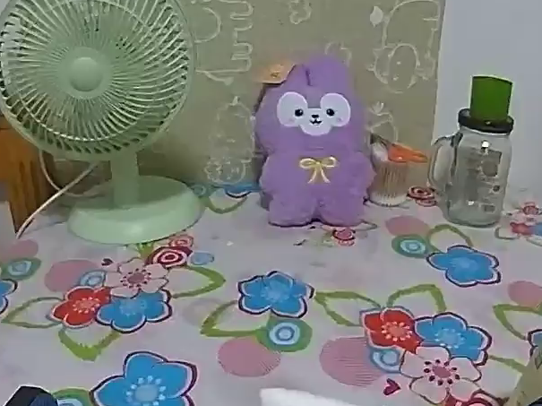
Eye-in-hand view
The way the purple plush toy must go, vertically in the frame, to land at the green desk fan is up.
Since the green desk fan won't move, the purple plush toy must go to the left in the image to meet it.
